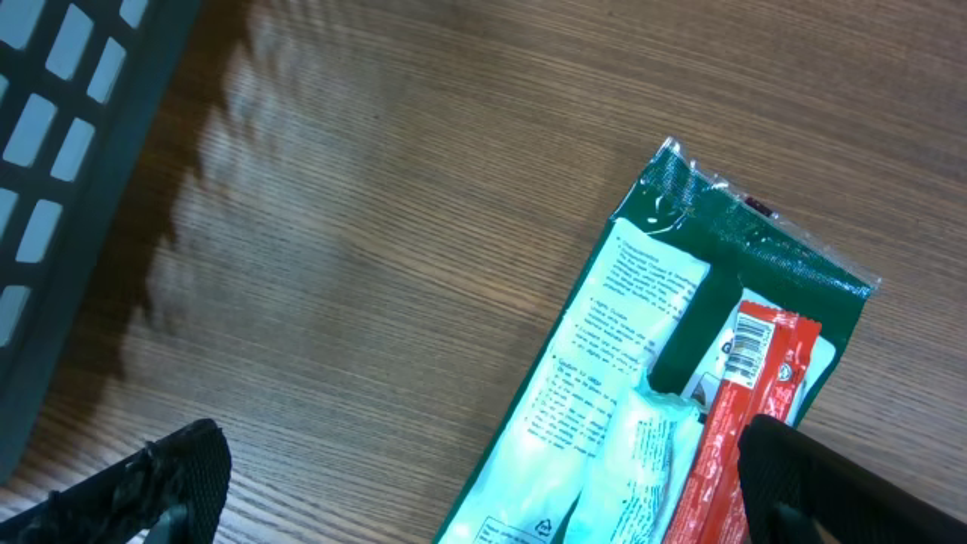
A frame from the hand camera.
Best lateral move for the gripper to line up with the green pack @ (697, 251): right.
To sit at the horizontal centre of the frame, the red packet @ (777, 334) should move left.
